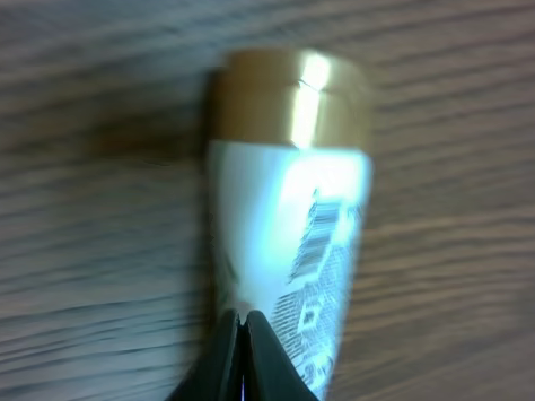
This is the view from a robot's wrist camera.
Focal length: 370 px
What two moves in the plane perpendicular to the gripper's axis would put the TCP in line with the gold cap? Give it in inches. right 0.5, up 2.2
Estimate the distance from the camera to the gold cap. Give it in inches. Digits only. 5.0
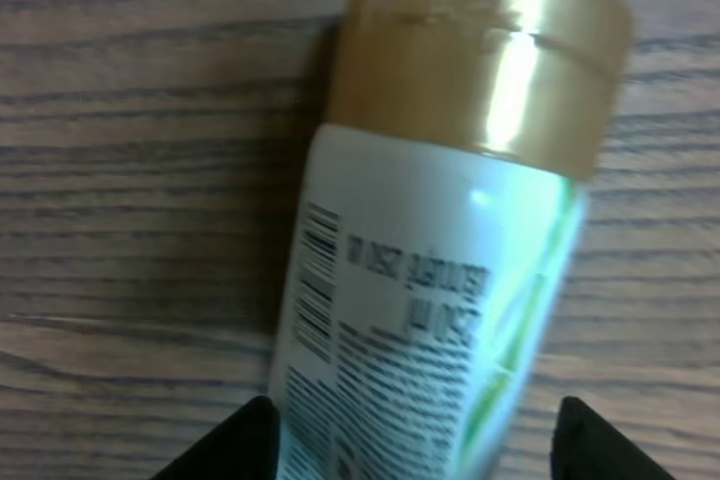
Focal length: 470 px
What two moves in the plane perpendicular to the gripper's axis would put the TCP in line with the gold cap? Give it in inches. right 0.4, up 2.6
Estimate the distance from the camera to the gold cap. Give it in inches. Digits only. 2.5
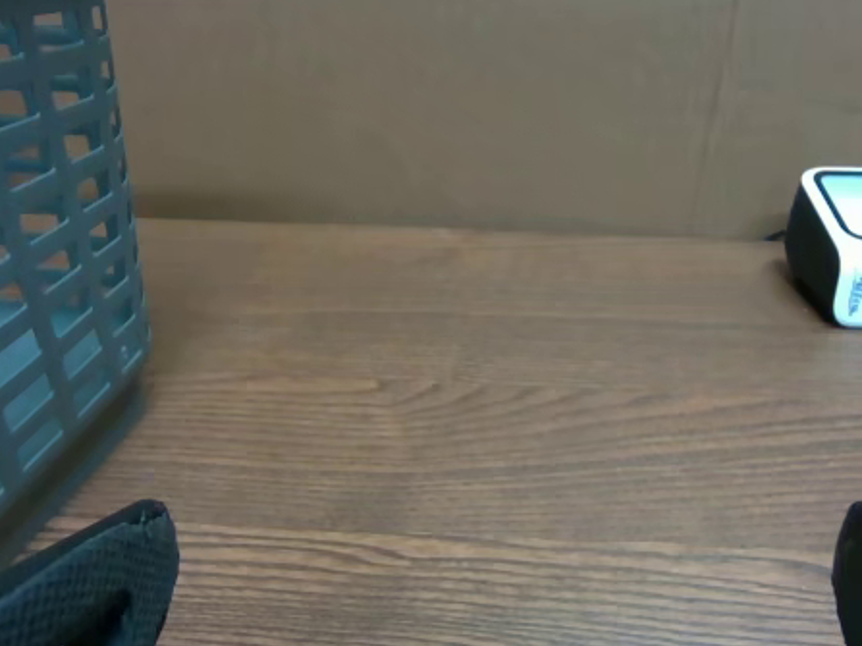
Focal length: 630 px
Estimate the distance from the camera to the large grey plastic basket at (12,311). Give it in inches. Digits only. 10.2
